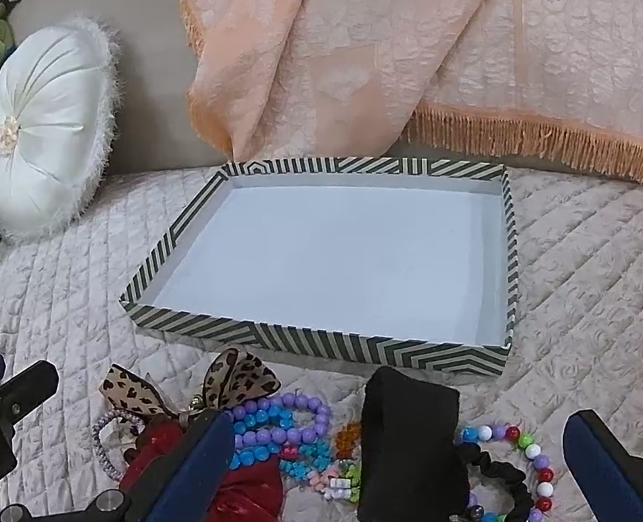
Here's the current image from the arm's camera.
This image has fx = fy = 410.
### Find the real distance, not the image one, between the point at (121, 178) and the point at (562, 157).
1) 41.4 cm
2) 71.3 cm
2

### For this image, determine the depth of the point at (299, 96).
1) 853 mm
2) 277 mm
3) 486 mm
3

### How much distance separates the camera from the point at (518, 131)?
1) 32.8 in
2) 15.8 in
2

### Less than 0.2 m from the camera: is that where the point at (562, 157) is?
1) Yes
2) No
2

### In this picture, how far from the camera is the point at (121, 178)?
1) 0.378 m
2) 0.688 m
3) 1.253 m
2

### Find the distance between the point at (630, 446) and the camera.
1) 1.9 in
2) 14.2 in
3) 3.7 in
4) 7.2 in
4

